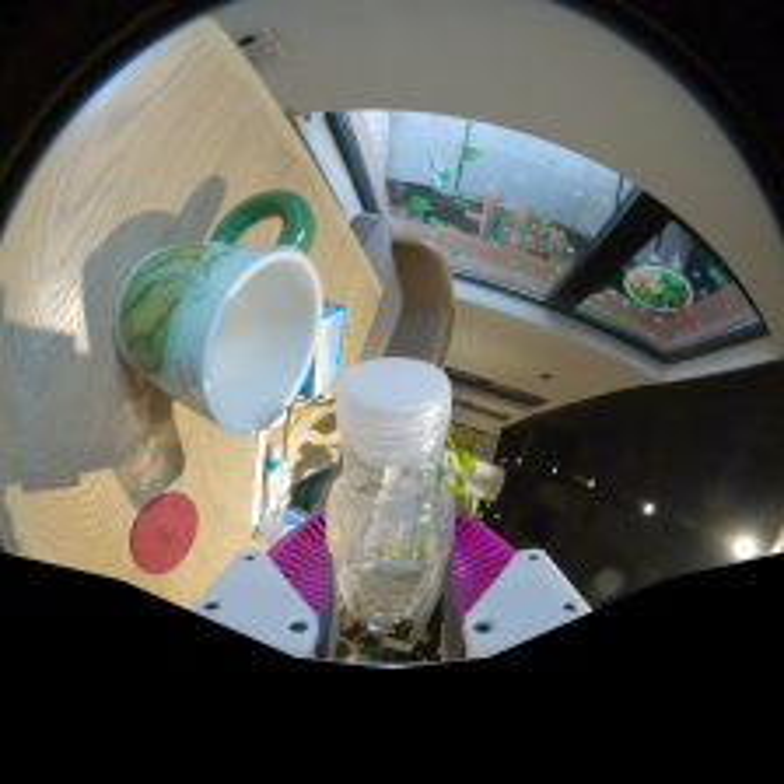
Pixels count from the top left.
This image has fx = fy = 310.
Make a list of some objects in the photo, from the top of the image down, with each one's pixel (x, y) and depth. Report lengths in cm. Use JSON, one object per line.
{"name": "brown chair", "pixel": [418, 292], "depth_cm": 135.3}
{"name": "white green mug", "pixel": [229, 334], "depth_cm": 15.8}
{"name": "blue white box", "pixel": [323, 369], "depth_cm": 37.1}
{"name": "red round coaster", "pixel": [162, 533], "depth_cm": 17.8}

